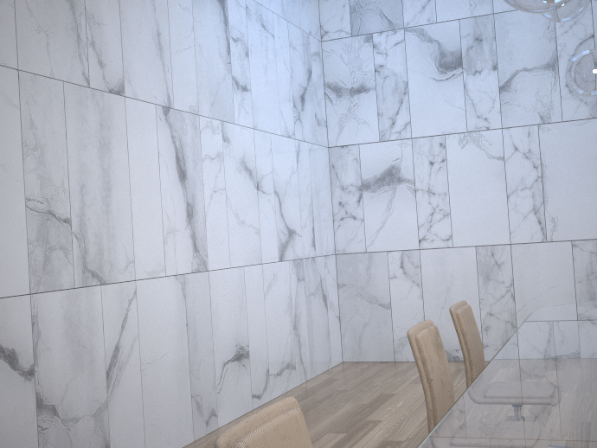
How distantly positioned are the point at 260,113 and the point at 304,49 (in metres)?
1.51

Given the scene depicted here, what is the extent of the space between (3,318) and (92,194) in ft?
3.43

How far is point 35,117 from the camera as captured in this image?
4424 mm

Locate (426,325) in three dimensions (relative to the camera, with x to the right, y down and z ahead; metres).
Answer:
(0.65, 0.51, 3.87)

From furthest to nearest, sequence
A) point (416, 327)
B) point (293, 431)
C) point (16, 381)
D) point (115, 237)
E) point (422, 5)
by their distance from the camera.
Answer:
1. point (422, 5)
2. point (115, 237)
3. point (16, 381)
4. point (416, 327)
5. point (293, 431)

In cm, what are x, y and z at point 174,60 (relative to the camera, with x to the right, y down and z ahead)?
(-95, -124, 587)

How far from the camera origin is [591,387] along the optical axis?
2.81m

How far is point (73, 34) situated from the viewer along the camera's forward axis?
189 inches

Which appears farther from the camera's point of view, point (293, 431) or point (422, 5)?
point (422, 5)

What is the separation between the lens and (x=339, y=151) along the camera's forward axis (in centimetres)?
889

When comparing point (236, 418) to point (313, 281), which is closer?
point (236, 418)

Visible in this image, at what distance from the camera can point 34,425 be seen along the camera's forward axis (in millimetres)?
4260

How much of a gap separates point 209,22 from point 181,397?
3.07 m

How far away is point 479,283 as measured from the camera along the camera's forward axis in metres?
8.28

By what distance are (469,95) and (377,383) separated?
326cm

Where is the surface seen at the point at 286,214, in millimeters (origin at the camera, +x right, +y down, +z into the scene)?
(-115, -91, 7675)

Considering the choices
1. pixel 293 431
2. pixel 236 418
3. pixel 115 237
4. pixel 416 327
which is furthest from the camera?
pixel 236 418

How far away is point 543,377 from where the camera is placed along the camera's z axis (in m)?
3.06

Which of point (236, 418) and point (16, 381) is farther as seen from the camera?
point (236, 418)

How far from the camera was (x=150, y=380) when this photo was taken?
5311 mm

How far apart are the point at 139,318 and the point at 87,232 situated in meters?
0.77

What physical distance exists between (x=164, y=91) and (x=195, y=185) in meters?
0.78

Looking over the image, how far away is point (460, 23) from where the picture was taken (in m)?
8.34
